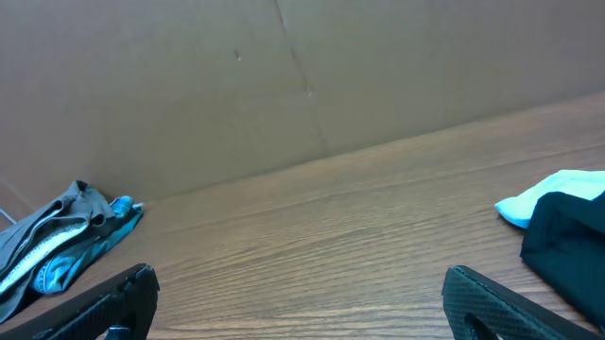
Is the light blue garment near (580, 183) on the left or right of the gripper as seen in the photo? right
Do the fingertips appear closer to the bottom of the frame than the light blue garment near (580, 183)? yes
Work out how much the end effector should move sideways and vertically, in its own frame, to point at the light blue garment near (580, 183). right by 31.4 centimeters, down by 8.6 centimeters
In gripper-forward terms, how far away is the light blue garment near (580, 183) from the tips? 23.4 centimeters
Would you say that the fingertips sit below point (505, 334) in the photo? no
